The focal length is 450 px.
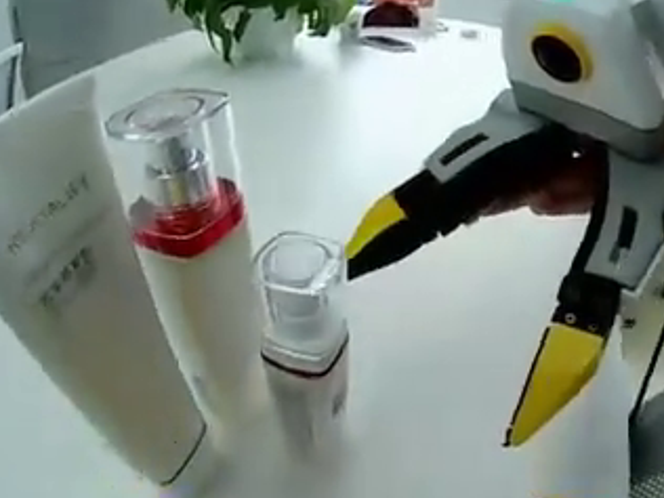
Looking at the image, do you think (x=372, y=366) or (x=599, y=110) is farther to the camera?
(x=372, y=366)

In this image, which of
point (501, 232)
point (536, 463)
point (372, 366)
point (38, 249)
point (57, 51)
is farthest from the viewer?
point (57, 51)

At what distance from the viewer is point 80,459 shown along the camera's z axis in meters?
0.203

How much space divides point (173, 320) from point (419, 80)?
0.714 m

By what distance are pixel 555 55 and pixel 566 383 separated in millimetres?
122

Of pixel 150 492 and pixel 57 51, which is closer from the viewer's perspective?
pixel 150 492

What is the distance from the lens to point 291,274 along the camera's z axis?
0.141 m

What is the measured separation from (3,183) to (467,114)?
0.629 metres

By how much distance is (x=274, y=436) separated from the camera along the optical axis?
22.1 centimetres

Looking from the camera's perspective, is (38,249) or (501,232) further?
(501,232)

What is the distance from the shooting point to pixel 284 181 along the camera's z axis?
44.1 cm

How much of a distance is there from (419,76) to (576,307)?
731mm

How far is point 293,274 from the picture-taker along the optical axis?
14.1cm

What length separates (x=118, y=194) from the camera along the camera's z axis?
0.416 feet

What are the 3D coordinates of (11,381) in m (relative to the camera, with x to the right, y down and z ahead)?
(-0.228, 0.084, 0.242)

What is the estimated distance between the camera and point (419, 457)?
21.0 cm

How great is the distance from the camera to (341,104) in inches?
25.02

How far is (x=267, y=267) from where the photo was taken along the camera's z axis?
143mm

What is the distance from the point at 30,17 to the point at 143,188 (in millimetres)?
3740

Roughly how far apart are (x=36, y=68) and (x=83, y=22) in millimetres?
677

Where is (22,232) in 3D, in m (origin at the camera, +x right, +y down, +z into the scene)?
(-0.078, -0.007, 0.092)

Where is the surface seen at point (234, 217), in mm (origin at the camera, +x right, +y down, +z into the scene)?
(-37, -12, 165)

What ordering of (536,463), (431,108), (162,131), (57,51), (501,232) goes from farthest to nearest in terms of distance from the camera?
(57,51), (431,108), (501,232), (536,463), (162,131)
